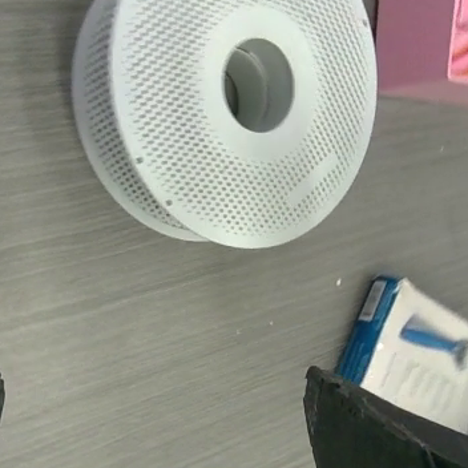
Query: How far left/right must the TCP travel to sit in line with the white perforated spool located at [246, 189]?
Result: 57 mm right.
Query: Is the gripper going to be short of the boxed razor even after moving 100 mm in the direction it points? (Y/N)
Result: Y.
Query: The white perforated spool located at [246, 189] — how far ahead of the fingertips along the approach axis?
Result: Approximately 186 mm.
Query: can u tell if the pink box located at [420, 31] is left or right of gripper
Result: Right.
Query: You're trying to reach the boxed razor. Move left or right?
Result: Right.
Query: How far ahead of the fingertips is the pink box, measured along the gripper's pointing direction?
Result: Approximately 334 mm.
